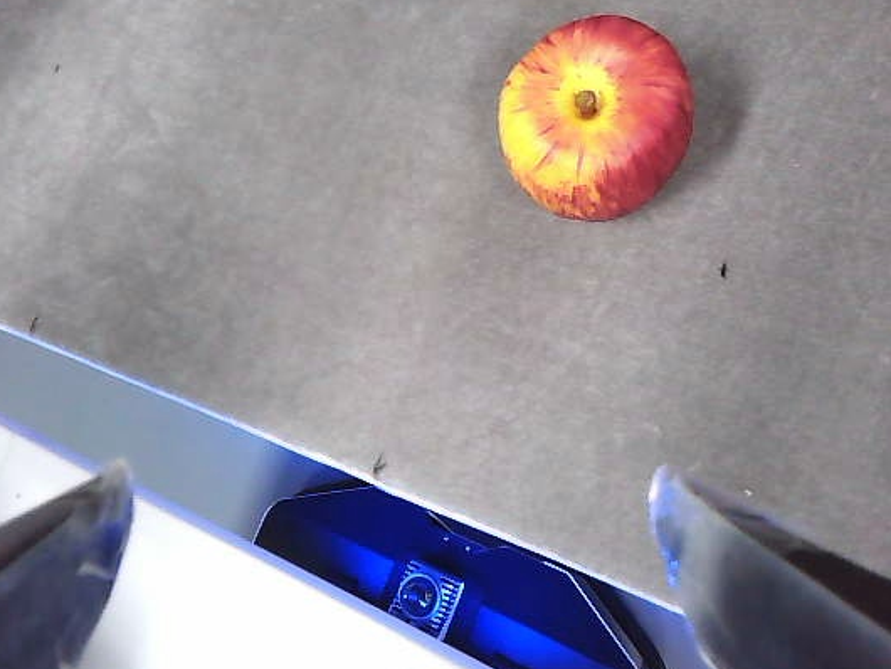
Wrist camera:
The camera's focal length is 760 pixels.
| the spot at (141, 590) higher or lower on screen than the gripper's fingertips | Lower |
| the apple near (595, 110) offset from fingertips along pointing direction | 16.6 centimetres |
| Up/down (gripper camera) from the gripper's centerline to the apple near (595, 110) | Up |
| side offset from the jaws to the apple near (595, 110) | Right by 7.1 centimetres |
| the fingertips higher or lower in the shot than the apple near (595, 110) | Lower |
